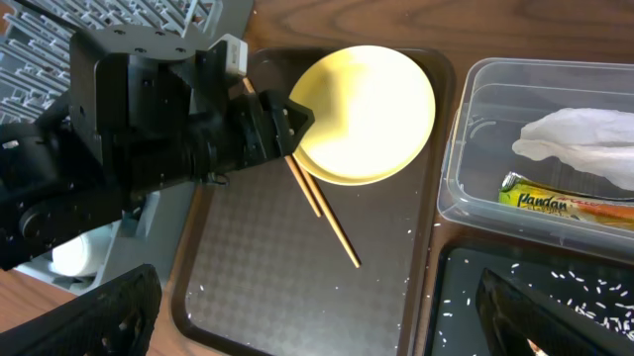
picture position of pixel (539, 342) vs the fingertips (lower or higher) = Lower
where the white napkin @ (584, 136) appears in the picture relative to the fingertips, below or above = Above
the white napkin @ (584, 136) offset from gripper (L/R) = Right by 25.2 centimetres
